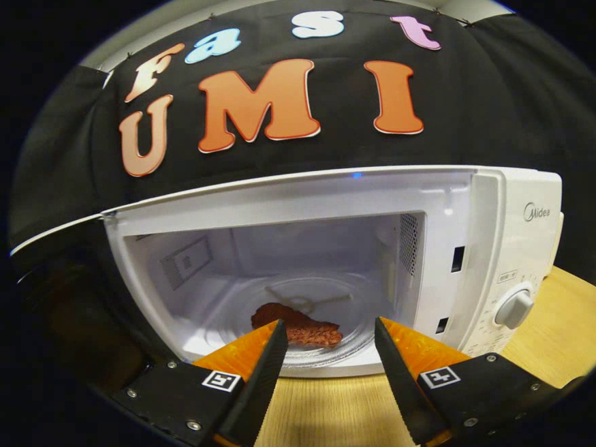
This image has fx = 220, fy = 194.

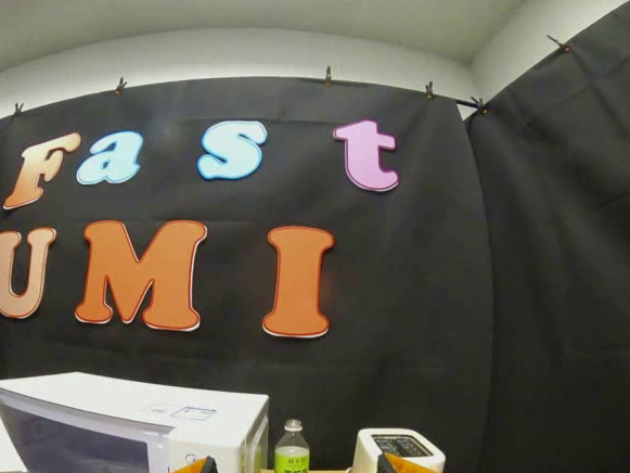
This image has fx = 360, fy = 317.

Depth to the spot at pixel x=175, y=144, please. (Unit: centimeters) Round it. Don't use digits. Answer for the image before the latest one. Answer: fifty-four centimetres
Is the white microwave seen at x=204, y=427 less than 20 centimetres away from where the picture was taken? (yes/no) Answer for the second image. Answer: no
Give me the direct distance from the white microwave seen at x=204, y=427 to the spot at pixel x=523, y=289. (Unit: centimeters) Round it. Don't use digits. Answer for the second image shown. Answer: eighty centimetres
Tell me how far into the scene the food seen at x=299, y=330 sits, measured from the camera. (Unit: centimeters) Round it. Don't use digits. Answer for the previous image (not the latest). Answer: twenty-four centimetres
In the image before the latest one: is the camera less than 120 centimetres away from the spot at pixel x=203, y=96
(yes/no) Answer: yes
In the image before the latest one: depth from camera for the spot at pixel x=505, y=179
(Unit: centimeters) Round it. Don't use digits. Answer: nine centimetres
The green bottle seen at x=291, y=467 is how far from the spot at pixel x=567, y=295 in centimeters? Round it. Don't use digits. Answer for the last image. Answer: seventy-one centimetres
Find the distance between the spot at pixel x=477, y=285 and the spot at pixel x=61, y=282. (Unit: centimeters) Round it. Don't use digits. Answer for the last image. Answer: one hundred eleven centimetres
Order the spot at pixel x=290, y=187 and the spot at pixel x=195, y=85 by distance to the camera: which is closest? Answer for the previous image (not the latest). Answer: the spot at pixel x=290, y=187
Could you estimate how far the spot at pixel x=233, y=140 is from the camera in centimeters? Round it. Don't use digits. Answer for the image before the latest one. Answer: fifty-three centimetres
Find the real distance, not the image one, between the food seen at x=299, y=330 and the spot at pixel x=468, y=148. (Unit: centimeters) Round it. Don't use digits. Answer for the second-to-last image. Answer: seventy centimetres
